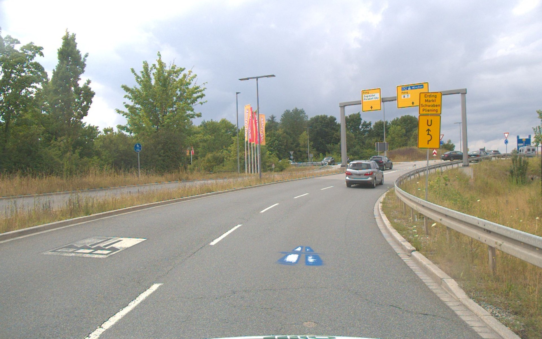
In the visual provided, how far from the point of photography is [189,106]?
40.7 m

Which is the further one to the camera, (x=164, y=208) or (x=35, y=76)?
(x=35, y=76)

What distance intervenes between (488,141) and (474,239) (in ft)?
19.9

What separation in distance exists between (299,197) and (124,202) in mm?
8267

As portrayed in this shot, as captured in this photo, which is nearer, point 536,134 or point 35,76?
point 536,134

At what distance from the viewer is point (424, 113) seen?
12772 millimetres

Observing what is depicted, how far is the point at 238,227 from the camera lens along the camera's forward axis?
11355 millimetres

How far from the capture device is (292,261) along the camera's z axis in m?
7.41

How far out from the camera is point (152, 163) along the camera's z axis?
36021 mm

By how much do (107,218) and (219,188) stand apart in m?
11.8

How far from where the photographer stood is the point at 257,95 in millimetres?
30617

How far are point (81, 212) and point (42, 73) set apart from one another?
16732 millimetres

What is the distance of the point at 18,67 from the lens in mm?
24539

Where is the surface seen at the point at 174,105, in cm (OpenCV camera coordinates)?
(-922, -531, 4179)

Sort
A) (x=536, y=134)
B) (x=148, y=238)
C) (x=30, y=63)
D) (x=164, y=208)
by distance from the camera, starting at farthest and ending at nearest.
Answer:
(x=30, y=63) > (x=536, y=134) > (x=164, y=208) > (x=148, y=238)

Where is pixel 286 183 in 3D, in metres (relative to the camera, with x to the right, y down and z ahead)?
(0.71, 1.05, 29.51)

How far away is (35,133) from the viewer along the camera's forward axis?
28537mm

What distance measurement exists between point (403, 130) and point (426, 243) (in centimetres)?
494

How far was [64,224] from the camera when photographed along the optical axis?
10583mm

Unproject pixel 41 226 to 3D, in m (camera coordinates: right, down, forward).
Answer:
(-5.32, 1.30, 10.36)

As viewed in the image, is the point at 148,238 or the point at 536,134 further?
the point at 536,134

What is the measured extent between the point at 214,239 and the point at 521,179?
42.9 metres

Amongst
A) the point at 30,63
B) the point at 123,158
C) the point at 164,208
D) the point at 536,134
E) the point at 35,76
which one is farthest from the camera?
the point at 123,158
